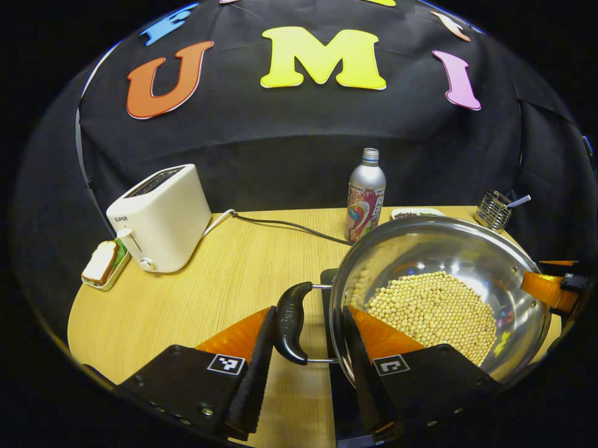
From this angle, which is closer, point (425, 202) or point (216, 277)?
point (216, 277)

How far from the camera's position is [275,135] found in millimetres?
474

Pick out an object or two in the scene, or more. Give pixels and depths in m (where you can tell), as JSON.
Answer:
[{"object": "steel pot", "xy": [448, 249], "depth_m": 0.210}, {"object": "sandwich dish", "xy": [102, 264]}, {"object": "drink bottle", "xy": [366, 196], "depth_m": 0.294}, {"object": "white toaster", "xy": [161, 217], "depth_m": 0.261}, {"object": "dark induction cooktop", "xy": [327, 280]}]

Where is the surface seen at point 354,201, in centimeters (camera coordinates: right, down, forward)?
(9.0, -4.2, 31.1)

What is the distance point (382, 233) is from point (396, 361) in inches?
6.25

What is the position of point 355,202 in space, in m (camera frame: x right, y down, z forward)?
(0.091, -0.040, 0.312)

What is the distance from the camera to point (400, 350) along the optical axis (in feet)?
0.239

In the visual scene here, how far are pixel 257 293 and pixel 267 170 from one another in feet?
1.255

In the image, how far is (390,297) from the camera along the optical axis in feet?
0.636

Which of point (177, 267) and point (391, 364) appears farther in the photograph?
point (177, 267)

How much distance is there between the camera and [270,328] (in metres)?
0.116

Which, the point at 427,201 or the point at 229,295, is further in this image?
the point at 427,201

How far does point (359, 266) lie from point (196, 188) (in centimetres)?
37.0

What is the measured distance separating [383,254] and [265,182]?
42.3cm

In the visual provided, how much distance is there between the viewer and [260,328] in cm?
11.2

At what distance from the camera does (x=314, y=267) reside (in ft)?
1.012

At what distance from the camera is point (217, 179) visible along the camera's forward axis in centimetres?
52.6

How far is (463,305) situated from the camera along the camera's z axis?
0.161 m
